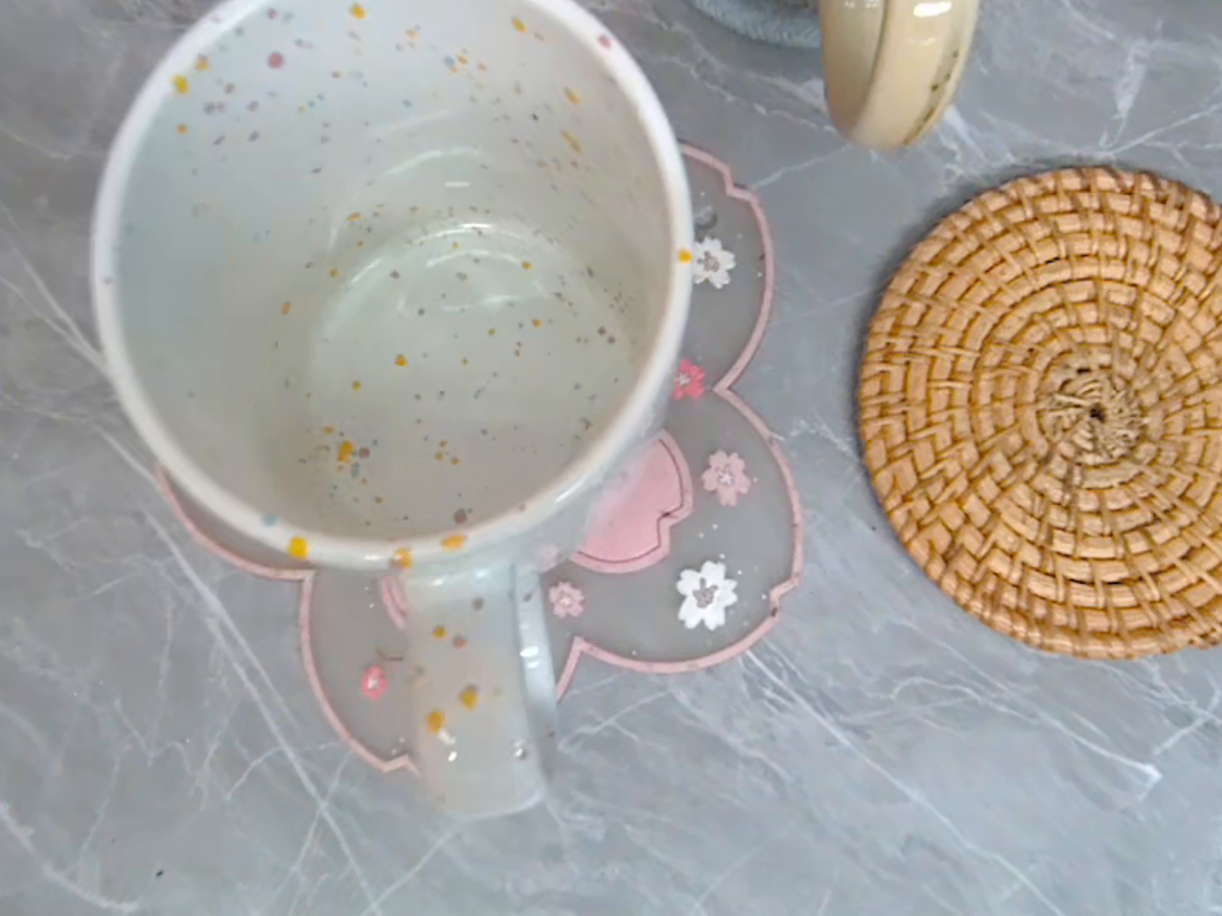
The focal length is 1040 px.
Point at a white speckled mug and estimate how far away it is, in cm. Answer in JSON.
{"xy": [388, 268], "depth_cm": 24.6}
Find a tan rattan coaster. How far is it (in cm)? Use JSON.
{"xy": [1099, 411], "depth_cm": 23.8}
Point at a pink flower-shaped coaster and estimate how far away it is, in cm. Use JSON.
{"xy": [719, 555], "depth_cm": 24.0}
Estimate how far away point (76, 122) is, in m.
0.27
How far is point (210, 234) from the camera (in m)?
0.18
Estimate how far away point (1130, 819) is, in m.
0.23
